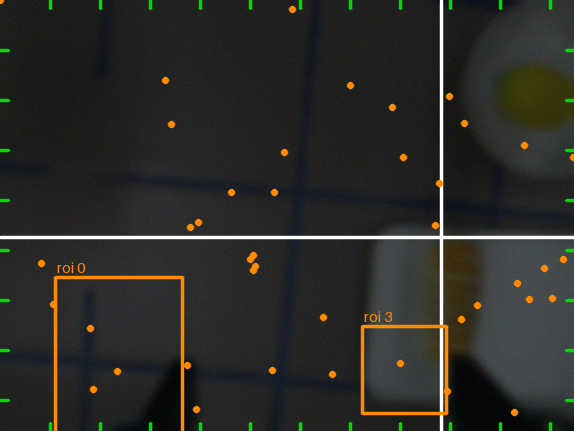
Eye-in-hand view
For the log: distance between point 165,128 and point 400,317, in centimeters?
37
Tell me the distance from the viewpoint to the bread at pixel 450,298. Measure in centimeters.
47
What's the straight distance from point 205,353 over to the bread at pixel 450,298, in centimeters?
30
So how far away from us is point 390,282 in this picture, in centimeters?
51
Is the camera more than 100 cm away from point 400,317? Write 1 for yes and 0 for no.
0
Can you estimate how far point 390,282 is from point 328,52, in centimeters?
29
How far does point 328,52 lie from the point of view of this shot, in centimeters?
49
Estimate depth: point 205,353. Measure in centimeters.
52
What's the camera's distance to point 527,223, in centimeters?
51
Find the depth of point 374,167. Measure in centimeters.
50
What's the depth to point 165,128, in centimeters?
49
